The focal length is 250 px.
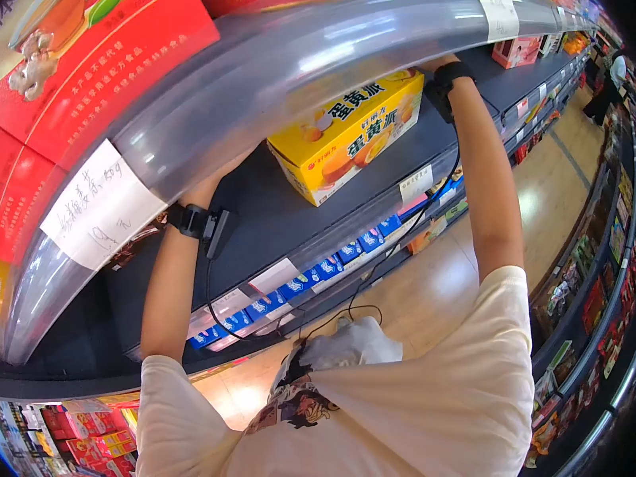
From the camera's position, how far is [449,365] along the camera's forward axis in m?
0.193

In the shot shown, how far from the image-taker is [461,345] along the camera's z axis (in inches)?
7.80

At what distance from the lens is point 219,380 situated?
4.474 ft

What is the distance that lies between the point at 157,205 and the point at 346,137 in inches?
8.73

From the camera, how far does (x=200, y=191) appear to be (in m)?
0.250

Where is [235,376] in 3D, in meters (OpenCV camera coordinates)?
(-0.528, 0.920, 1.368)

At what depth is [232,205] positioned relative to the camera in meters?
0.323

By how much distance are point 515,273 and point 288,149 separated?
10.86 inches

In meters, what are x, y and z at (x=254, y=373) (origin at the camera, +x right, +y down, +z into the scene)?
(-0.400, 0.891, 1.391)

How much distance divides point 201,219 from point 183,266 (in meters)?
0.060

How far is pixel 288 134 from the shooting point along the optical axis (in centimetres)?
26.1

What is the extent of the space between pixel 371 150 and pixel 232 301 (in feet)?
0.973

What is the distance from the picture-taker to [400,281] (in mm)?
1328

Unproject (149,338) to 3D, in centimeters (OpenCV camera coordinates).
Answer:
(-21.0, 13.0, 23.6)

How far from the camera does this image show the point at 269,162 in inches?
13.02

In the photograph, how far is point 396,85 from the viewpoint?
259 mm
